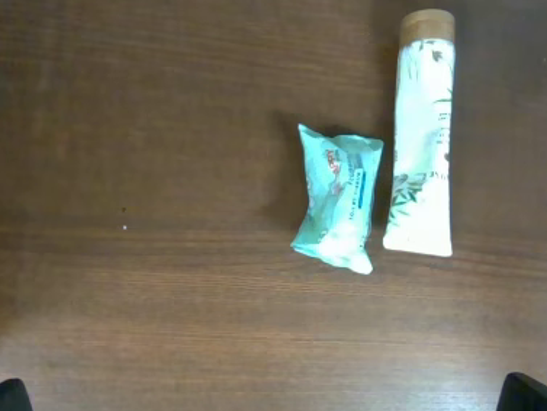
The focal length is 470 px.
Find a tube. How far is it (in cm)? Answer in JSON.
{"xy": [420, 205], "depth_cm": 40.0}
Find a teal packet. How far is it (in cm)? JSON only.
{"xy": [343, 157], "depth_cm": 40.0}
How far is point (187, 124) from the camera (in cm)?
42.6
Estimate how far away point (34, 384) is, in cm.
39.9
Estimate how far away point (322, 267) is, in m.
0.437
